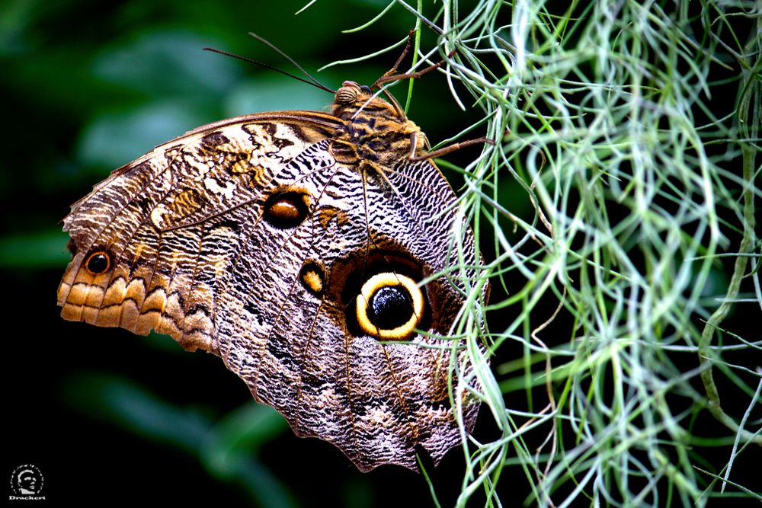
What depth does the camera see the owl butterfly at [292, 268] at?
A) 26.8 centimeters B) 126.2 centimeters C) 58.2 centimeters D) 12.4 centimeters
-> A
